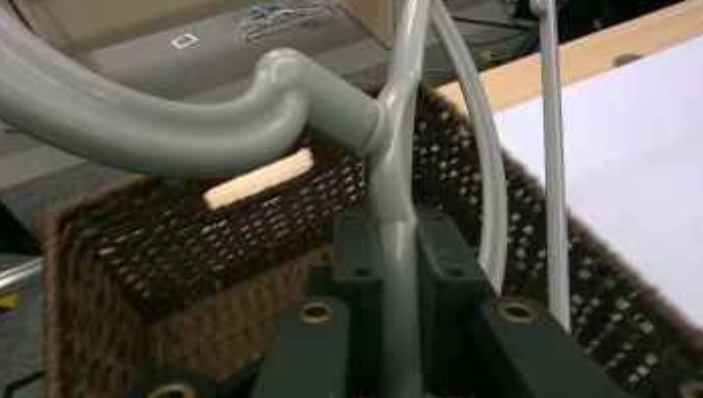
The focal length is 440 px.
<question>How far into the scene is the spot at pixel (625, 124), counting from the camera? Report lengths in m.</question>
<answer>Estimated at 0.442 m.</answer>
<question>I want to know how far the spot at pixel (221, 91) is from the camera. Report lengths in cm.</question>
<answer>I'd estimate 171.8 cm.</answer>
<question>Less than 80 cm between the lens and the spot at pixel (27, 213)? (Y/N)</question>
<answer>N</answer>
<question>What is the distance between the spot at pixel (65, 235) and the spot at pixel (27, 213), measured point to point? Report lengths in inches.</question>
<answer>~55.7 in</answer>
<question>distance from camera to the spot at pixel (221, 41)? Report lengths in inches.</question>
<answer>Its depth is about 77.9 in.</answer>
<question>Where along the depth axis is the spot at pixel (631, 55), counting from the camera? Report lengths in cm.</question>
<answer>About 55.0 cm.</answer>
